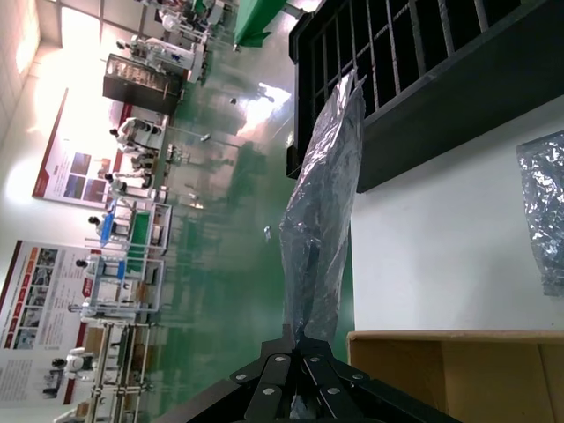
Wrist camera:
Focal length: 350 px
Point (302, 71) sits 67 cm from the camera.
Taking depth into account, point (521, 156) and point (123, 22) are 810 cm apart.
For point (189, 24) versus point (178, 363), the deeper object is point (189, 24).
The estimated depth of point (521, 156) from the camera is 39 cm.
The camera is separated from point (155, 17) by 670 cm.
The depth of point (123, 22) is 679 cm.
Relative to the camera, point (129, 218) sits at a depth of 620 cm.
